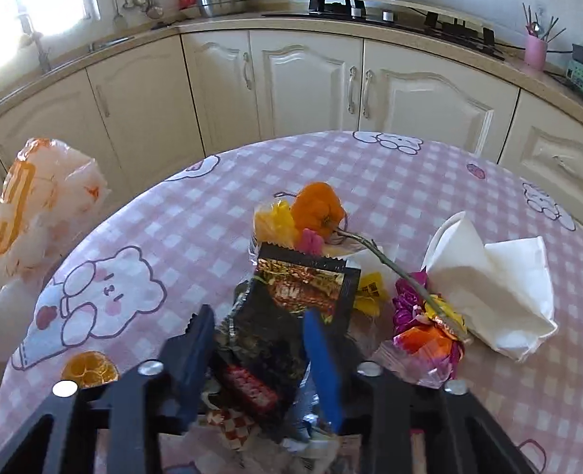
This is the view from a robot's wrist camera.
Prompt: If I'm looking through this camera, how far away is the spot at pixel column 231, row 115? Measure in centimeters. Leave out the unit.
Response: 113.3

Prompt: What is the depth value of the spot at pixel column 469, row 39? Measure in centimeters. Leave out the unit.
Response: 63.0

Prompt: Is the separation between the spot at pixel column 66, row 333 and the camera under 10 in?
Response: yes

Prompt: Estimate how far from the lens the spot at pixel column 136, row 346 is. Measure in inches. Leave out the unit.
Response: 5.8

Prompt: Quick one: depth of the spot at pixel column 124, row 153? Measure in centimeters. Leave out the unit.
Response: 105.7

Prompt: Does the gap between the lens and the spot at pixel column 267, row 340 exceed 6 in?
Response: no

